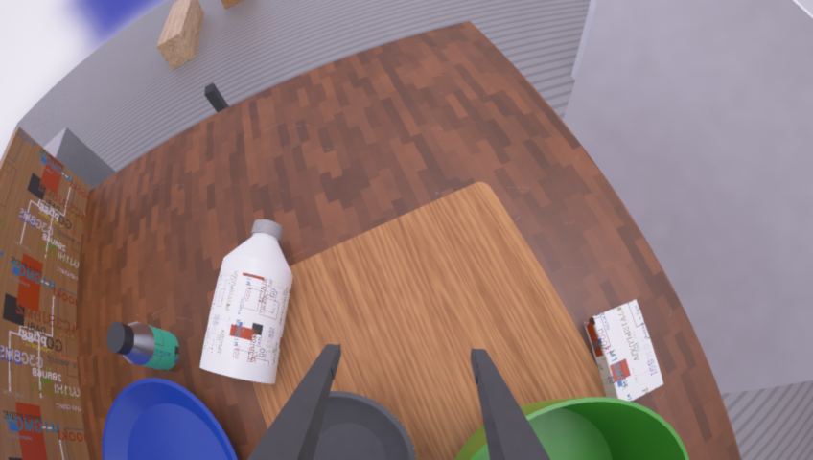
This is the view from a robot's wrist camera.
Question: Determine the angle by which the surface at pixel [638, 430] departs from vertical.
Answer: 3 degrees.

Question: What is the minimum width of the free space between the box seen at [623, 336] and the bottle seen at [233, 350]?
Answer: 26 centimeters.

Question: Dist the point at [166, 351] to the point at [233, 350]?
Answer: 11 centimeters.

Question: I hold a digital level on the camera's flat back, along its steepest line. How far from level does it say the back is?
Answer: 26 degrees.

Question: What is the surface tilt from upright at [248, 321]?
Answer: 54 degrees.

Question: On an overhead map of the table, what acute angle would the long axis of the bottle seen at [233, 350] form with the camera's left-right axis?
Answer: 85 degrees.

